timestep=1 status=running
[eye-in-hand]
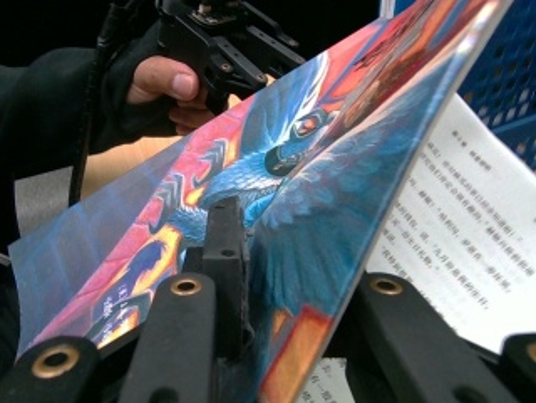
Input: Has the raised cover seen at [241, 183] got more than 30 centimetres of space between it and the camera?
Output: Nope
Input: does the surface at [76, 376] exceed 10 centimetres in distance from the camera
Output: Nope
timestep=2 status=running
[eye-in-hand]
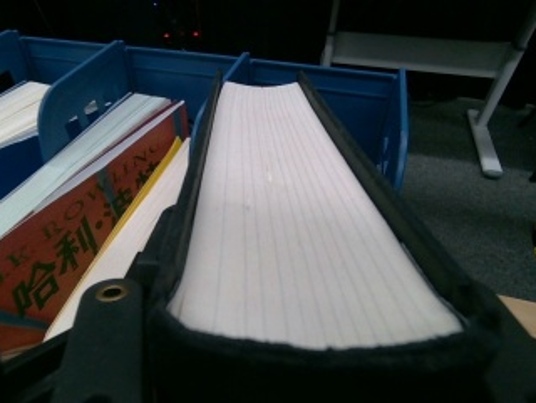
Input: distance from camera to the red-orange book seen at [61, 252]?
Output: ~16.8 centimetres
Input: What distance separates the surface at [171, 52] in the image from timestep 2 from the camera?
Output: ~21.3 centimetres
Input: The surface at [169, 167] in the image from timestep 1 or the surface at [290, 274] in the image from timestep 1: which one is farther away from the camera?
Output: The surface at [169, 167] in the image from timestep 1
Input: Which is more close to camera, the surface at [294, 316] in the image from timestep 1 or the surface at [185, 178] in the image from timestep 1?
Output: The surface at [294, 316] in the image from timestep 1
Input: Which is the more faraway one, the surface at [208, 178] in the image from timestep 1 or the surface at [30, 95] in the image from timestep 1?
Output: The surface at [30, 95] in the image from timestep 1
